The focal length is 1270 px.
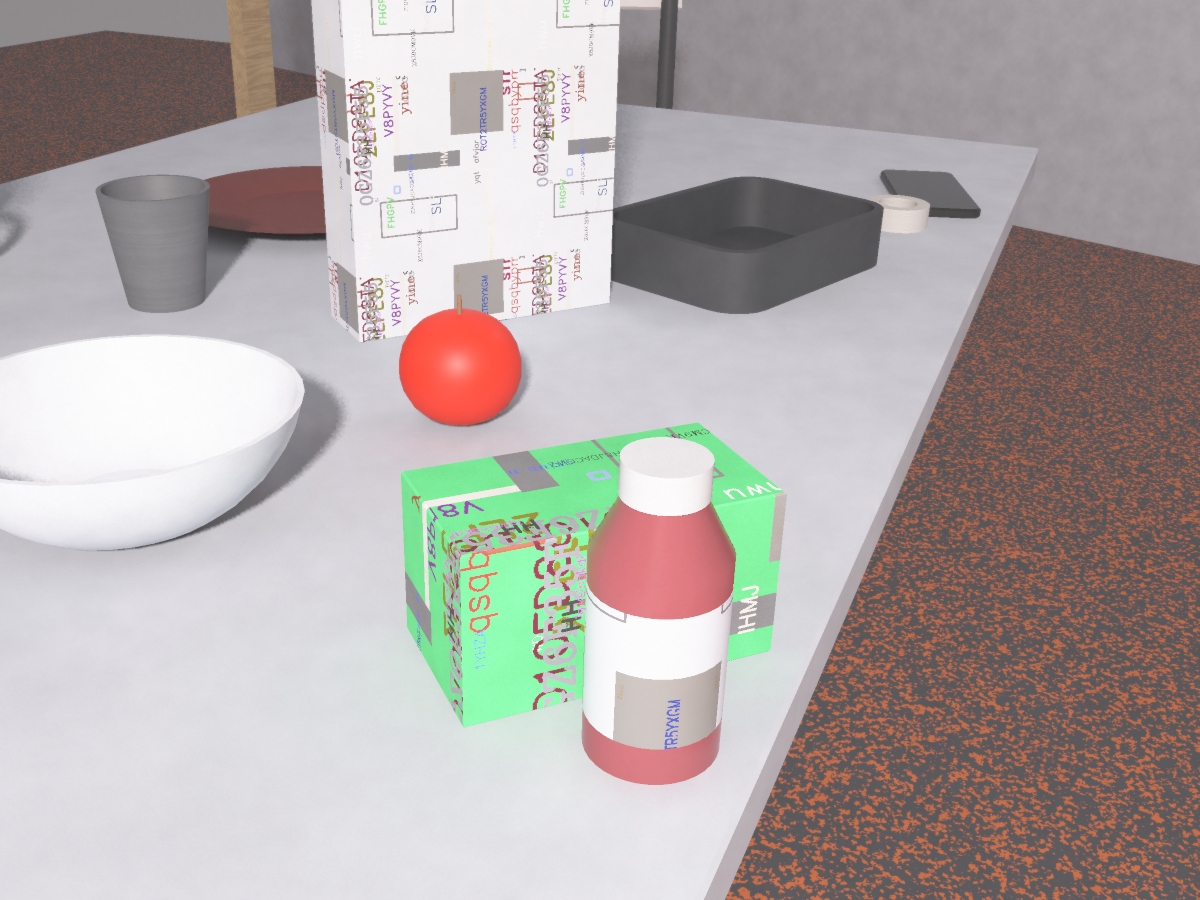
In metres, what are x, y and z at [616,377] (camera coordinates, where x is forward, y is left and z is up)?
(0.752, -0.010, 0.043)

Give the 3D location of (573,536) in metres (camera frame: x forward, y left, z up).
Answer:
(0.438, 0.009, -0.030)

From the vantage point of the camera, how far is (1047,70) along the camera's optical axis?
3.375 metres

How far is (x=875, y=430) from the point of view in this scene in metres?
0.695

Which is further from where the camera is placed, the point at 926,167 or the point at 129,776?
the point at 926,167

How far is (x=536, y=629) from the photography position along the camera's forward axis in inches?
17.61

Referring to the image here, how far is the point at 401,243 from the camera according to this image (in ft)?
2.550

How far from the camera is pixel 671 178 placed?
1.202 m

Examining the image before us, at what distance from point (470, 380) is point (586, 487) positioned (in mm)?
197

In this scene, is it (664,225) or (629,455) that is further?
(664,225)

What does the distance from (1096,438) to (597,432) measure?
1827mm

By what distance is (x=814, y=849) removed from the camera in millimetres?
1322

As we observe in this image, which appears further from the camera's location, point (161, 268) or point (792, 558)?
point (161, 268)

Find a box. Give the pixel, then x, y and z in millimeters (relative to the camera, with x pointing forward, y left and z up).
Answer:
(531,565), at (435, 23, -39)

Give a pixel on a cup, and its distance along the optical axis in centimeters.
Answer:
(158, 239), 80.1 centimeters

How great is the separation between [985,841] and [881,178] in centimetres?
69.6

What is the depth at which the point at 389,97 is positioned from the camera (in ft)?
2.421

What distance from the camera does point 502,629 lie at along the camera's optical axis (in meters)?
0.441

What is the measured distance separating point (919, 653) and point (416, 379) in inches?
45.56
